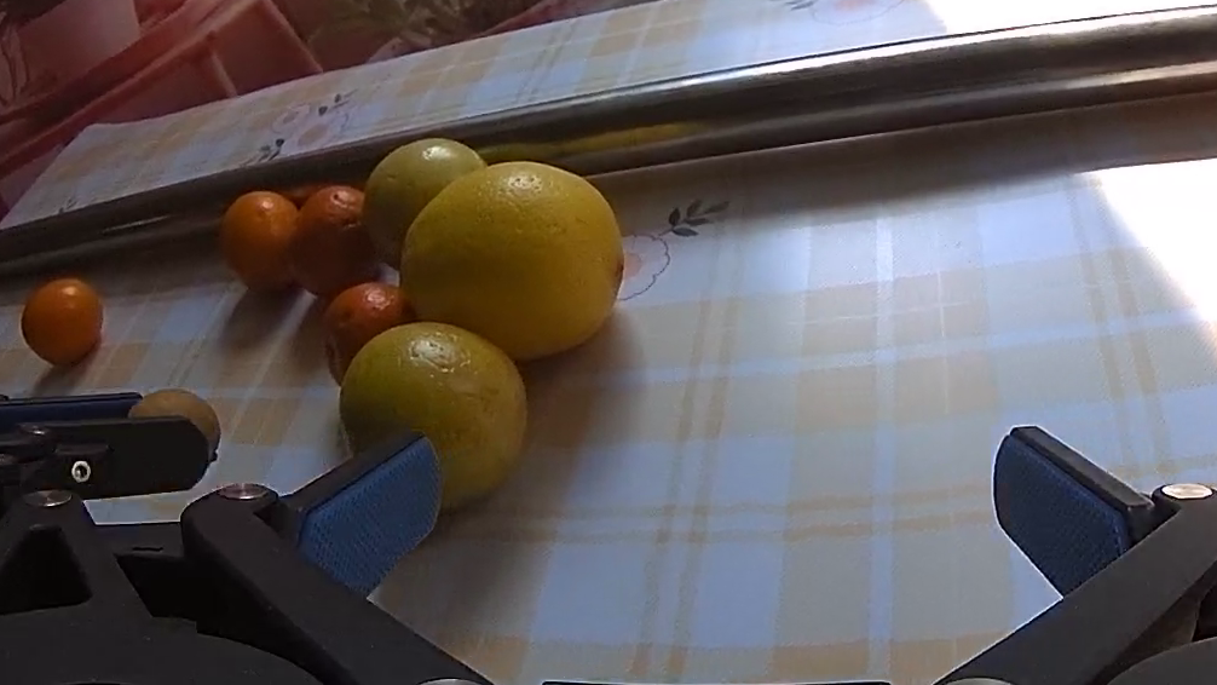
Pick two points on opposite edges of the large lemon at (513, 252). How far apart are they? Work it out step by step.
True size ≈ 5.8 cm
Endpoints: (421, 212), (615, 297)
Apparent size = √((615 - 421)² + (297 - 212)²) = 212 px
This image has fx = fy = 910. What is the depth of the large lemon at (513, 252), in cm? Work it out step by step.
Depth = focal length × true size / apparent size = 910 × 5.8 / 212 = 24.9 cm
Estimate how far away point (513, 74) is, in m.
0.409
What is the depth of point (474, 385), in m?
0.207
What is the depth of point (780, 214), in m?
0.278
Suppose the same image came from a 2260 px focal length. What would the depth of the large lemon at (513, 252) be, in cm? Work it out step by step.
Depth = focal length × true size / apparent size = 2260 × 5.8 / 212 = 61.8 cm
